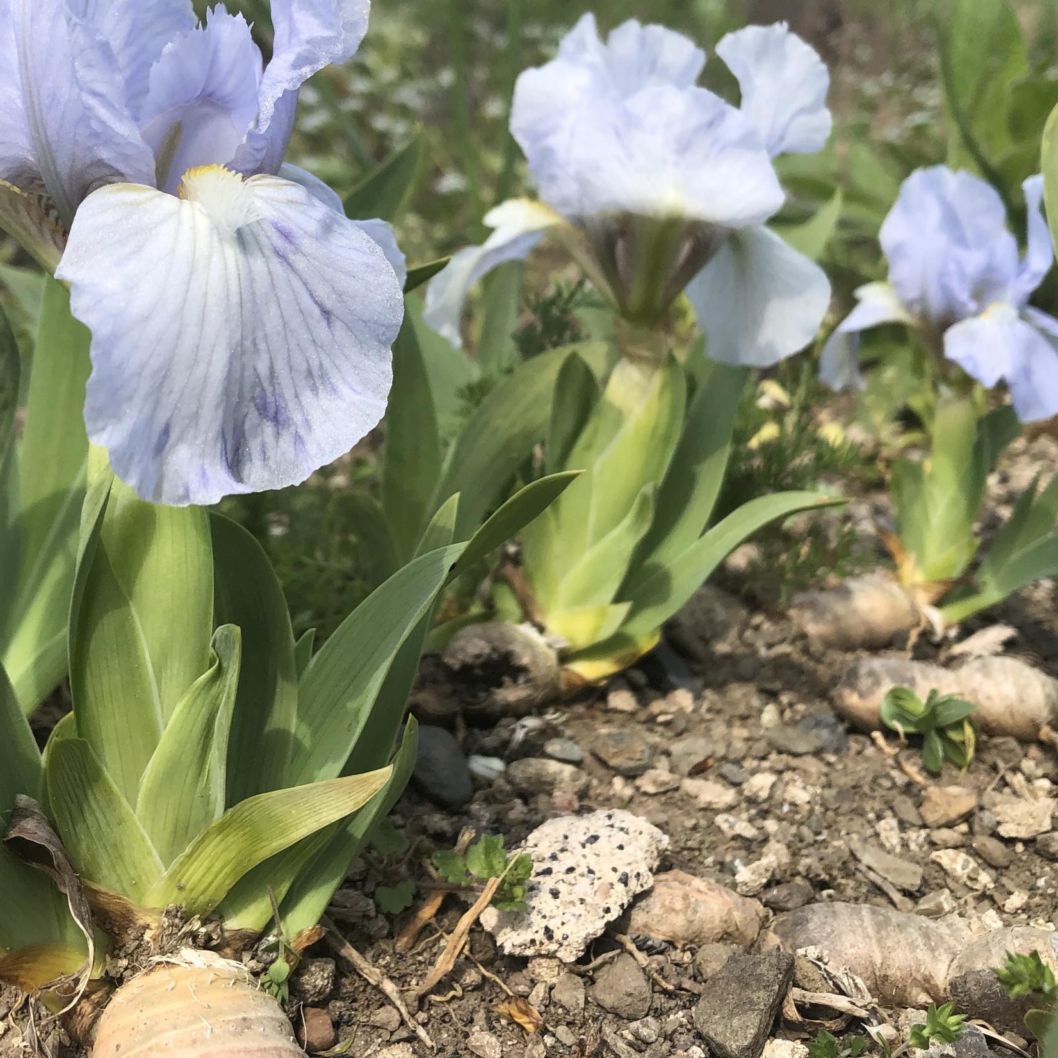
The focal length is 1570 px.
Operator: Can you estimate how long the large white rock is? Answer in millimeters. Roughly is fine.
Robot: About 35 mm
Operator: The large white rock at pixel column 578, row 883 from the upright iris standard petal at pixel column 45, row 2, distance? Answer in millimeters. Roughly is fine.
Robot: About 171 mm
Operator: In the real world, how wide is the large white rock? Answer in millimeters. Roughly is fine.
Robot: About 21 mm
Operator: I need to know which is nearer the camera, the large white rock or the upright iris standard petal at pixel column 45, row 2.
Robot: The upright iris standard petal
